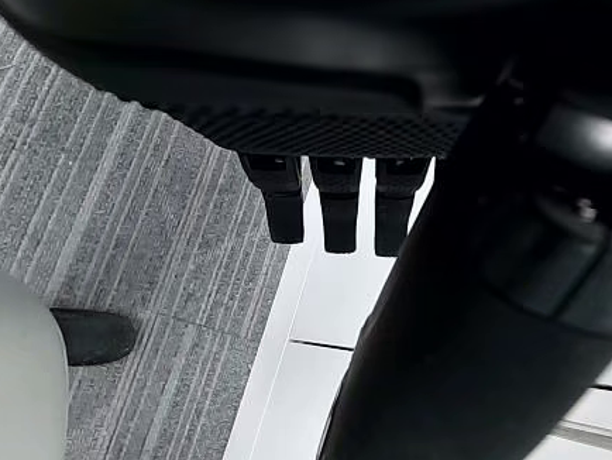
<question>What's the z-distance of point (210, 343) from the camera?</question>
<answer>Approximately 25.6 inches</answer>
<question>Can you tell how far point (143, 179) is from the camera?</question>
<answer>Approximately 25.8 inches</answer>
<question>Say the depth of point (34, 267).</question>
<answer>Approximately 23.1 inches</answer>
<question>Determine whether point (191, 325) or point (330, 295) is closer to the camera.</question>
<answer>Point (330, 295)</answer>
